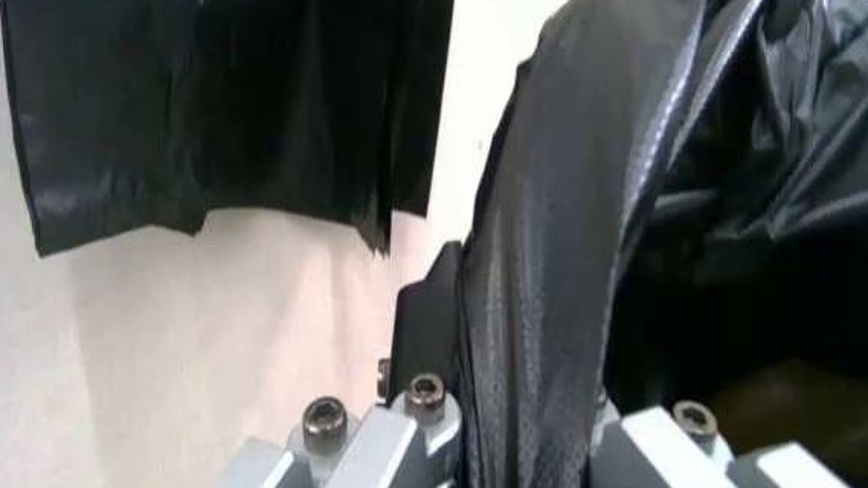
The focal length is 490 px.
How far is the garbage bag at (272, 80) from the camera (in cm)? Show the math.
Actual size ≈ 26.7 cm
Edge pixels: (8, 80), (441, 80)
Size in pixels = 441 − 8 = 433 px
Distance = focal length × actual size / size in pixels = 490 × 26.7 / 433 = 30.2 cm
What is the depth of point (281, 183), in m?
0.384
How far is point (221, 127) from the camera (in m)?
0.329
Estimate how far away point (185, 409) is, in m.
0.407
